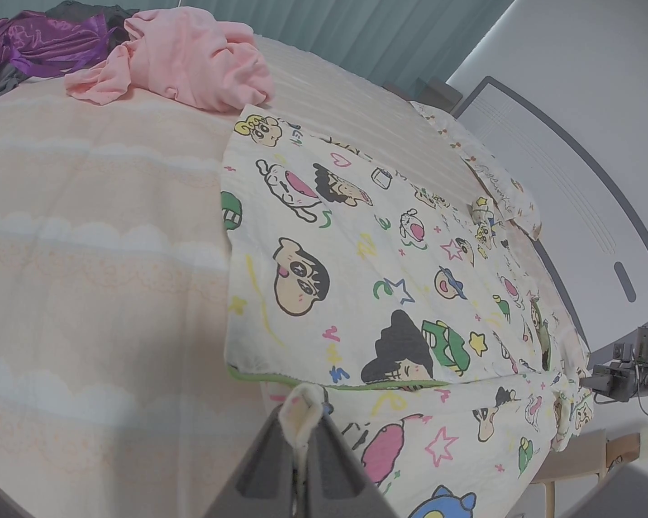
By my estimate, point x=204, y=484 is 5.3 cm from the camera.
By my estimate, point x=377, y=444 is 8.1 cm from the camera.
By my estimate, point x=459, y=442 is 10.2 cm from the camera.
By my estimate, point x=216, y=130 is 18.0 cm from the camera.
By my estimate, point x=212, y=95 is 18.3 cm from the camera.
By my estimate, point x=388, y=366 is 10.9 cm from the camera.
Along the camera's viewing axis, point x=219, y=454 is 6.2 cm out.
